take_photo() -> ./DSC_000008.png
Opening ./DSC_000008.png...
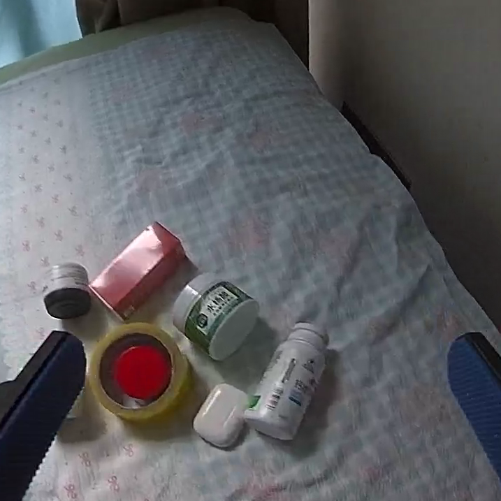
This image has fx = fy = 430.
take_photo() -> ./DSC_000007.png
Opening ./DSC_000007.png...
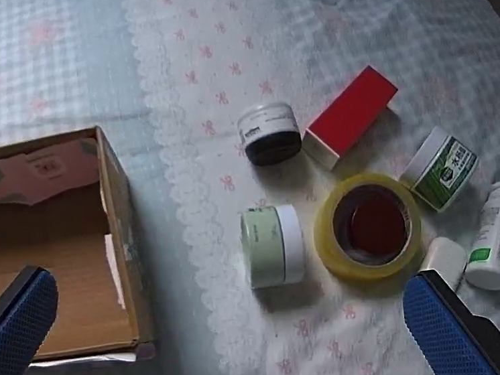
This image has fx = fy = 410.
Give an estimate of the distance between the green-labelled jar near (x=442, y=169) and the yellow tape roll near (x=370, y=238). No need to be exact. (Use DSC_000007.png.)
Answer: 91 mm
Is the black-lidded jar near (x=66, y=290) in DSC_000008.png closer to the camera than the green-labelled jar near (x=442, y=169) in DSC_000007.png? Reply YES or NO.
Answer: NO
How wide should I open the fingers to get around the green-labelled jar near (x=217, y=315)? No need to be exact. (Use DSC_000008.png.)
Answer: 78 mm
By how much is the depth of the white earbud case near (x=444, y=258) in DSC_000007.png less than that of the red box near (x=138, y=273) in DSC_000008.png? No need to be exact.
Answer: 79 mm
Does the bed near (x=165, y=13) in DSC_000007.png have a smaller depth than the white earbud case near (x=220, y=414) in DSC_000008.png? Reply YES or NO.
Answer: NO
